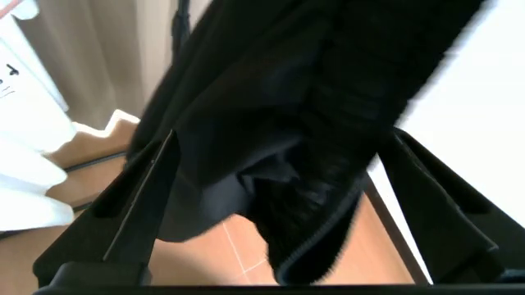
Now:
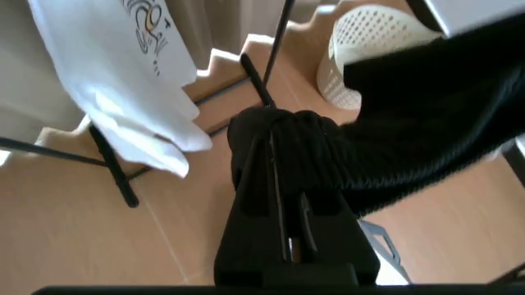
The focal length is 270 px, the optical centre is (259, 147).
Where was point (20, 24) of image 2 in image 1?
out of view
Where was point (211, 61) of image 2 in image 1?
[112, 123]
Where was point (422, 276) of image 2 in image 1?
out of view
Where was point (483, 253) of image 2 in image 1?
out of view
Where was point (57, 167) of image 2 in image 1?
out of view
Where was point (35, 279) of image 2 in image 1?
out of view
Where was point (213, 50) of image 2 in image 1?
[116, 112]
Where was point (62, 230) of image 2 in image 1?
out of view
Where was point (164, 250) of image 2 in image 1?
out of view
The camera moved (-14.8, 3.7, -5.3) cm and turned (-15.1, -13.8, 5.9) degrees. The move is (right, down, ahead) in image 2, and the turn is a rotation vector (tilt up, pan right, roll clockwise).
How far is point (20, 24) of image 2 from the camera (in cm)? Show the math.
Match in image 1: out of view, so can't triangulate
Depth by eye ≈ 59.2 cm
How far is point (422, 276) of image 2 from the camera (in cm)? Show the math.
Match in image 1: out of view, so can't triangulate
Depth by eye ≈ 123.6 cm
